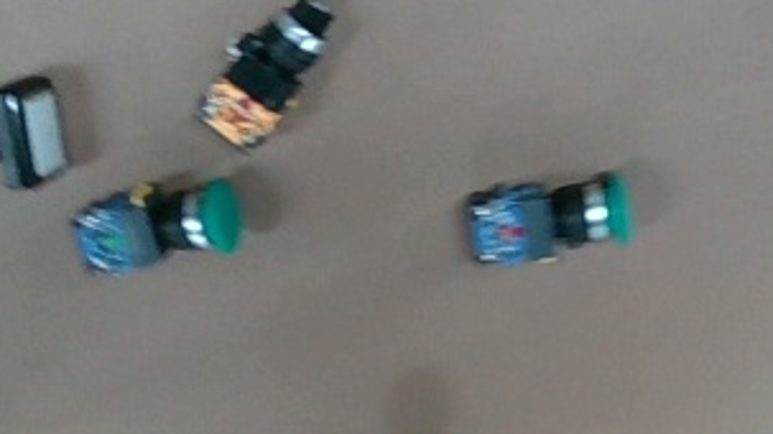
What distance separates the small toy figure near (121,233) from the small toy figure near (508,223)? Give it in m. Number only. 0.194
